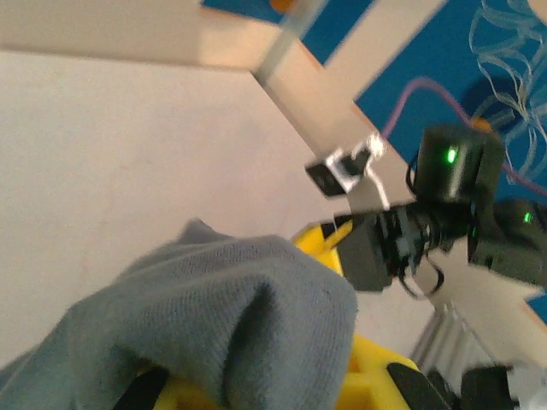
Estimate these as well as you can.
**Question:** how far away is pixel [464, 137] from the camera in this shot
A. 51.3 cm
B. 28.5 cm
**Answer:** B

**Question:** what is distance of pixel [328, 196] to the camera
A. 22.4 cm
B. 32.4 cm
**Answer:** B

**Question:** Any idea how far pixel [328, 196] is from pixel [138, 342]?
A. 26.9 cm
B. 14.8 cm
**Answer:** A

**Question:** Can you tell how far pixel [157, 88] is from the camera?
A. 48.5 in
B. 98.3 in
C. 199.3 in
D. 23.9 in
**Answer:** D

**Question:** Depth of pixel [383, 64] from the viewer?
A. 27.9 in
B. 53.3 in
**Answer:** A

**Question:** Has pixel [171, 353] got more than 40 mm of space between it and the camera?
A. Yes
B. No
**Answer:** A

